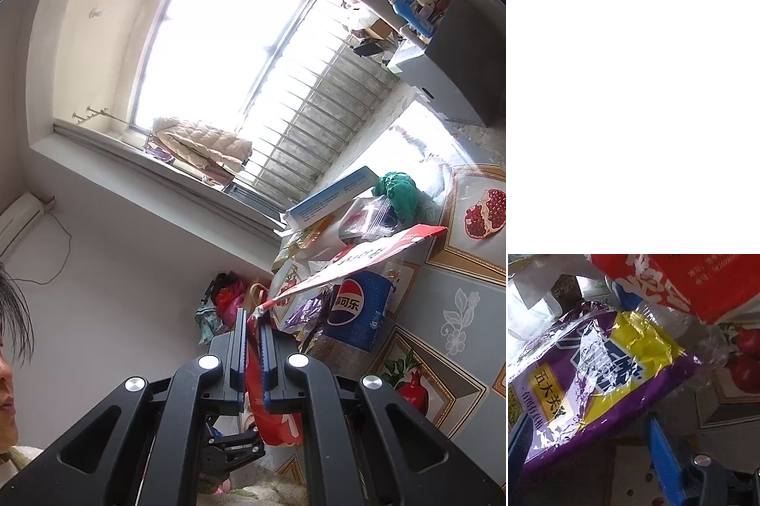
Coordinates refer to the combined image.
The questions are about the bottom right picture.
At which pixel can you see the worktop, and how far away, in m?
(756, 421), 0.171 m

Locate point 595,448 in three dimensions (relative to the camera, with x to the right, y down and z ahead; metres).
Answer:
(-0.031, 0.059, 0.186)

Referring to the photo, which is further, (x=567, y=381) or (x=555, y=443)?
(x=567, y=381)

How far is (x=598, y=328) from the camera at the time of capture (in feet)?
0.558

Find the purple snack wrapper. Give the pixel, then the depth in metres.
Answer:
(588, 377), 0.150 metres

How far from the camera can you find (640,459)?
0.175 m

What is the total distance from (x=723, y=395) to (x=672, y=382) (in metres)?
0.082

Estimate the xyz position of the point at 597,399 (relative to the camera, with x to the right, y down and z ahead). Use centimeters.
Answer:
(-2.2, 1.2, 14.0)

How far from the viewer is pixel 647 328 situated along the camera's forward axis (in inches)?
6.20

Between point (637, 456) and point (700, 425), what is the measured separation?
56mm

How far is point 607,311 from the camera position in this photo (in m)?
0.179

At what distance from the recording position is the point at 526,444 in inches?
3.86

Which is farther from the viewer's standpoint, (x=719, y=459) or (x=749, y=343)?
(x=749, y=343)

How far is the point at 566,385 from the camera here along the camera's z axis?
0.152 m

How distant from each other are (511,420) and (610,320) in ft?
0.350

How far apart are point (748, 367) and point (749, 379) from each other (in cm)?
1.4

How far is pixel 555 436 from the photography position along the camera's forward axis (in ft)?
0.442

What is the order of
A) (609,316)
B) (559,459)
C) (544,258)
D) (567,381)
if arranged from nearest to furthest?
(559,459), (567,381), (609,316), (544,258)

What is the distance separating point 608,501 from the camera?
0.511 ft
